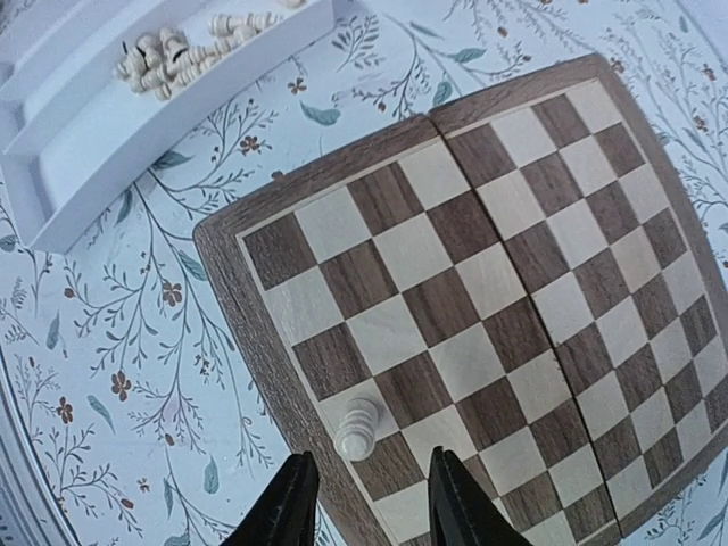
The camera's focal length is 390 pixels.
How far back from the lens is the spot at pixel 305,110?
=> Approx. 0.228 m
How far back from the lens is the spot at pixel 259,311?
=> Approx. 0.189 m
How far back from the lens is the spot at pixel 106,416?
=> Approx. 0.208 m
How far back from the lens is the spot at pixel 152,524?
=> Approx. 0.198 m
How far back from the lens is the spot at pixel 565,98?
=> Approx. 0.198 m
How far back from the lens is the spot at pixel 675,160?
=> Approx. 0.218 m
